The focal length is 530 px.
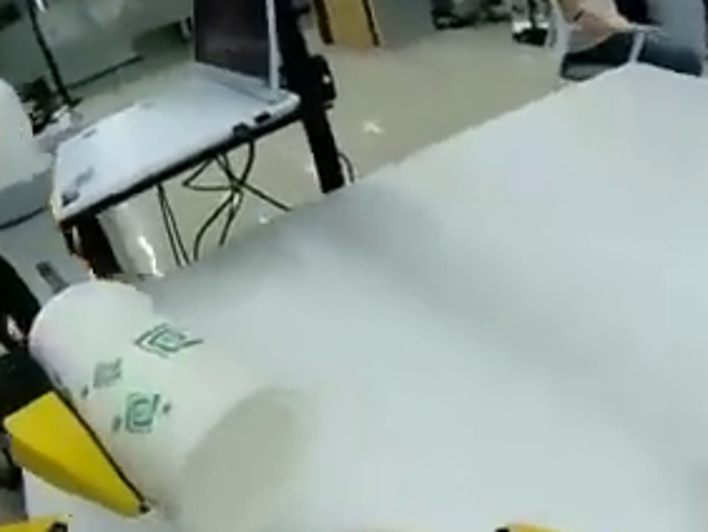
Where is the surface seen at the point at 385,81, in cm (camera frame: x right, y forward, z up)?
(25.3, 367.0, 133.0)

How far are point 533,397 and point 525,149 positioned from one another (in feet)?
1.388

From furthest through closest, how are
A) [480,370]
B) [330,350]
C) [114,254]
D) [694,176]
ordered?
[114,254] > [694,176] > [330,350] > [480,370]

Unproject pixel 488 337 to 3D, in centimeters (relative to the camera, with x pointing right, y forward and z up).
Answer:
(10.6, 40.2, -5.5)

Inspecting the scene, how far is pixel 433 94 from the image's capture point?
3239 millimetres

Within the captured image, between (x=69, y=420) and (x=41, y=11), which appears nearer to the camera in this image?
(x=69, y=420)

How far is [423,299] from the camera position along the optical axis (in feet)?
1.491

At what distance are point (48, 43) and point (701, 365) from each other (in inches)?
230.78

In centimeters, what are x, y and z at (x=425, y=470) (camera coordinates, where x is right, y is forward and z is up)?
(4.8, 31.4, -12.8)

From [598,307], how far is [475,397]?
13.9 cm

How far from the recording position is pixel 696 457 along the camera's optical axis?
271 millimetres

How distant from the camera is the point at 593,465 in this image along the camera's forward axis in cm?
29.0

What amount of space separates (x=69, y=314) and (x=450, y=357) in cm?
29.3

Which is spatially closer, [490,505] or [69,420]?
[69,420]

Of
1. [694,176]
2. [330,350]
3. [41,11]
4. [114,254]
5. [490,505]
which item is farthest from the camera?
[41,11]

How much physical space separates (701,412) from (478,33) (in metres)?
5.024

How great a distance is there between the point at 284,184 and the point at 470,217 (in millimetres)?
1998

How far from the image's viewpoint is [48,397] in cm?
14.0

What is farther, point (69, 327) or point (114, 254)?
point (114, 254)

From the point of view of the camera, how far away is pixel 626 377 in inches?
13.37

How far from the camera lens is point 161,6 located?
4.823m

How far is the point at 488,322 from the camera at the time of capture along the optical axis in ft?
1.364

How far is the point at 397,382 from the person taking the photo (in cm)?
38.1
